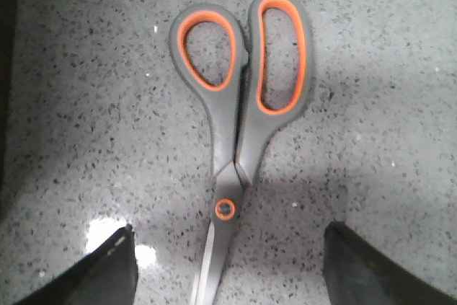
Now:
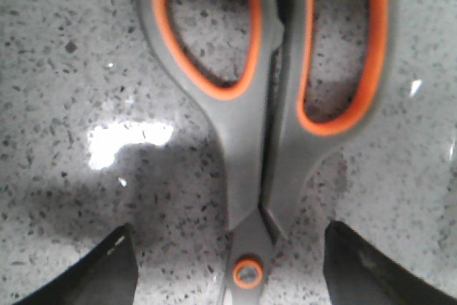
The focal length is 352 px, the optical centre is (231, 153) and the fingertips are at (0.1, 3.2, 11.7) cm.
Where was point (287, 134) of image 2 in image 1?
[251, 113]
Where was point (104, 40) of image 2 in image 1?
[147, 61]
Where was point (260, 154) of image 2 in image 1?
[234, 123]
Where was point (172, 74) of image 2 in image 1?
[184, 76]
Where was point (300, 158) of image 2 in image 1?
[260, 129]
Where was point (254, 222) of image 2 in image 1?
[230, 171]
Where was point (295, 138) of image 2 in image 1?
[256, 116]
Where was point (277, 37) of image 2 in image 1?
[245, 58]
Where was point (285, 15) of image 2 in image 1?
[249, 49]
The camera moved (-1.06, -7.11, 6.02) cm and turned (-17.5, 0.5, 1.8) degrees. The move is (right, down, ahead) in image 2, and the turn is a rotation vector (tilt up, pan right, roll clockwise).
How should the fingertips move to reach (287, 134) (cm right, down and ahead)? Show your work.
In image 1: (251, 113)
Lens distortion: small
With the camera's turn undone = (251, 113) rotated by (17.5, -0.5, -1.8) degrees = (246, -4)
Shift in y = -4 - 134 = -138 px
Pixels from centre = -4 - 153 = -157 px
Depth = (focal length * move down - pixels from centre * move ahead) / shift = (352 * (-7.11) - (-157) * 6.02) / (-138) = (-2502.72 - (-945.14)) / (-138) = -1557.58 / (-138) = 11.3 cm
Right of the camera = (x - centre x) * depth / focal length = (287 - 231) * 11.3 / 352 = 1.8 cm
Down from the camera = (y - centre y) * depth / focal length = (134 - 153) * 11.3 / 352 = -0.6 cm
From the fingertips = (right, down, depth) - fingertips = (1.8, -0.6, 11.3) - (0.1, 3.2, 11.7) = (1.7, -3.8, -0.4) cm
Would the fingertips close on that exact spot? no
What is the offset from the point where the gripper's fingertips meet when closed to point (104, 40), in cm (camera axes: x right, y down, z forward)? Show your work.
In image 1: (147, 61)
Lens distortion: small
With the camera's turn undone = (147, 61) rotated by (17.5, -0.5, -1.8) degrees = (126, -65)
Shift in y = -65 - 40 = -105 px
Pixels from centre = -65 - 153 = -218 px
Depth = (focal length * move down - pixels from centre * move ahead) / shift = (352 * (-7.11) - (-218) * 6.02) / (-105) = (-2502.72 - (-1312.36)) / (-105) = -1190.36 / (-105) = 11.3 cm
Right of the camera = (x - centre x) * depth / focal length = (104 - 231) * 11.3 / 352 = -4.1 cm
Down from the camera = (y - centre y) * depth / focal length = (40 - 153) * 11.3 / 352 = -3.6 cm
From the fingertips = (right, down, depth) - fingertips = (-4.1, -3.6, 11.3) - (0.1, 3.2, 11.7) = (-4.2, -6.8, -0.4) cm
Would the fingertips close on that exact spot? no
